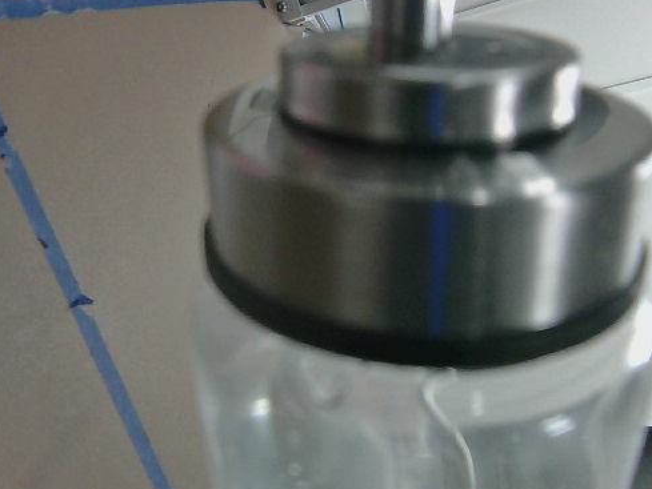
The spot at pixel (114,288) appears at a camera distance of 11.7 inches.
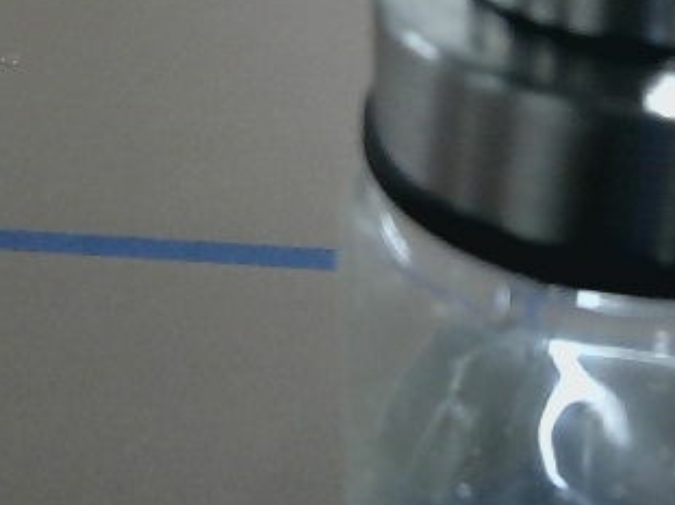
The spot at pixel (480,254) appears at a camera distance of 3.5 inches.
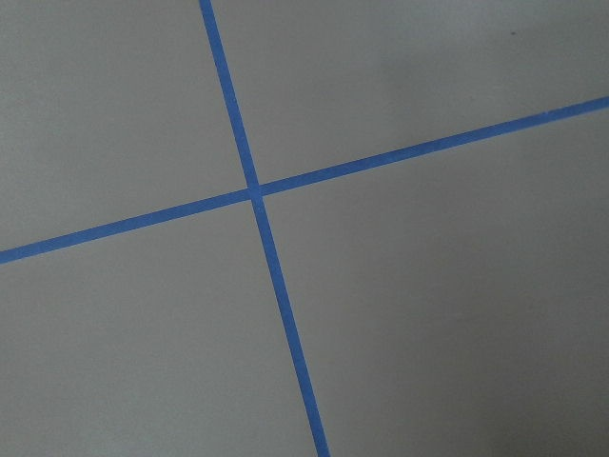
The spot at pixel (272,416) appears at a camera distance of 14.9 inches.
